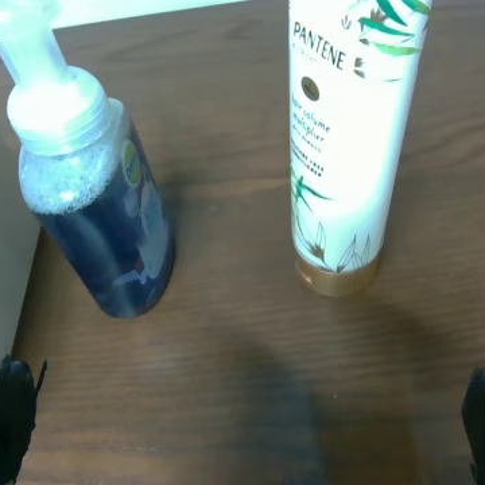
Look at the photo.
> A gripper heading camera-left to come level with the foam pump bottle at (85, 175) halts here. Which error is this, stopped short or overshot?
stopped short
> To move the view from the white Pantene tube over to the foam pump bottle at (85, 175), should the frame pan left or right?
left
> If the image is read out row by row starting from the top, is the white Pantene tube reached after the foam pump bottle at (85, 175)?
no
